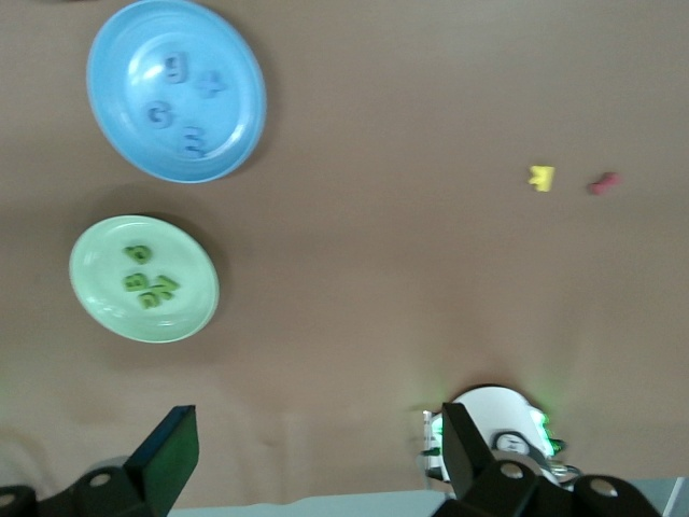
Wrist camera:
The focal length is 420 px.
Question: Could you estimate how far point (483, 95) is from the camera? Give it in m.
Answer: approximately 0.500 metres

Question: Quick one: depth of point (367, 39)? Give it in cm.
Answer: approximately 47.4 centimetres

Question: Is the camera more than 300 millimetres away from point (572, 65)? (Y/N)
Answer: Y

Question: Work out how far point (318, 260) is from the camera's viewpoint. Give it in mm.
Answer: approximately 591 millimetres

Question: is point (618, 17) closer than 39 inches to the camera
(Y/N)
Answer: Y

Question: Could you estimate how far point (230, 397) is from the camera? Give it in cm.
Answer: approximately 69.7 centimetres

